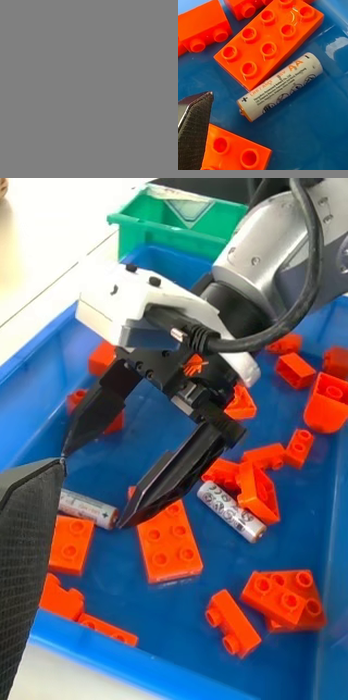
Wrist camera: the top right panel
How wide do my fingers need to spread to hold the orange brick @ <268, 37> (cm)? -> Best guess: 3.2cm.
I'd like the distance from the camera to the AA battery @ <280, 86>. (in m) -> The AA battery @ <280, 86> sits about 0.113m away.
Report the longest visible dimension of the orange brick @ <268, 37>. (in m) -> Roughly 0.062m at its longest.
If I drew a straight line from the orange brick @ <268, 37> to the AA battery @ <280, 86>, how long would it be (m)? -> Roughly 0.032m.
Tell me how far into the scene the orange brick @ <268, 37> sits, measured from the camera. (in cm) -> About 12.6cm.
